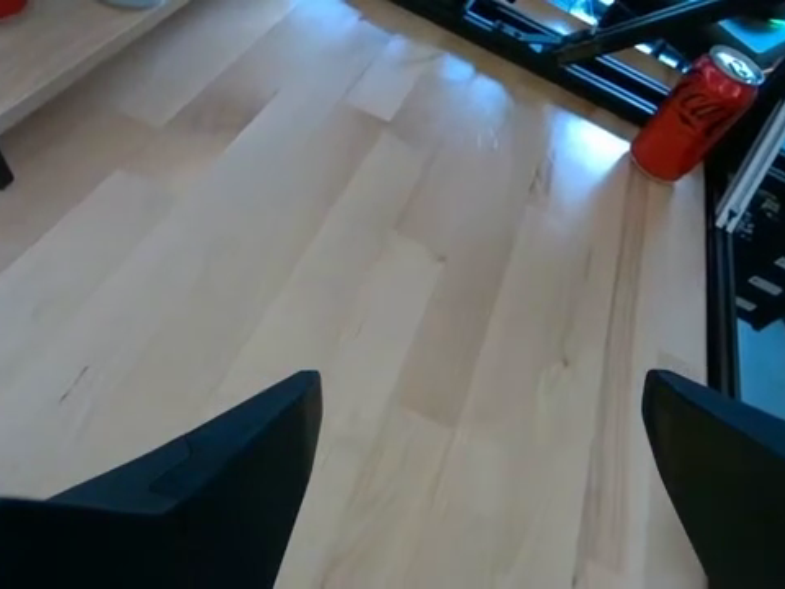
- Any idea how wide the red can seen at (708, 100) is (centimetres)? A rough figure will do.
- 6 cm
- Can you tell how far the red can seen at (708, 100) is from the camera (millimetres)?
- 471 mm
